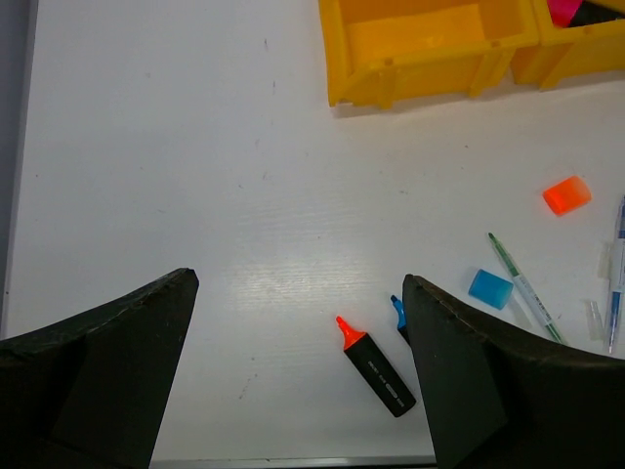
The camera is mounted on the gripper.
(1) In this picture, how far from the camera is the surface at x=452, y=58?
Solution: 32.3 cm.
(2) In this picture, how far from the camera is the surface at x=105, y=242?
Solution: 41.0 cm.
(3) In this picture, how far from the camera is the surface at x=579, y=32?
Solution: 30.5 cm.
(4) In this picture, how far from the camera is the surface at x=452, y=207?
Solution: 36.9 cm.
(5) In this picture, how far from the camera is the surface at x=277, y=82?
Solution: 42.2 cm.
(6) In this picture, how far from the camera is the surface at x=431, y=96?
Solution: 39.4 cm.
